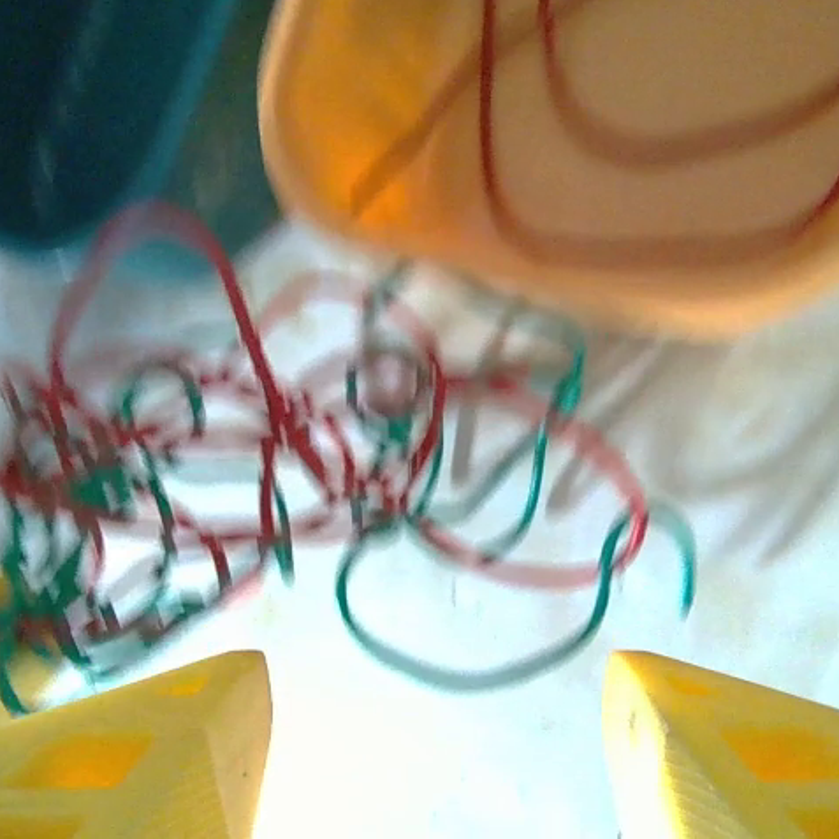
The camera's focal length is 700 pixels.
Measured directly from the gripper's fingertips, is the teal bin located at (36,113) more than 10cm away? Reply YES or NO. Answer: YES
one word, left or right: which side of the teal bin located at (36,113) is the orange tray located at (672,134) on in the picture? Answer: right
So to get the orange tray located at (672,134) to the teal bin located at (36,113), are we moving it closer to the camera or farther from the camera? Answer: farther
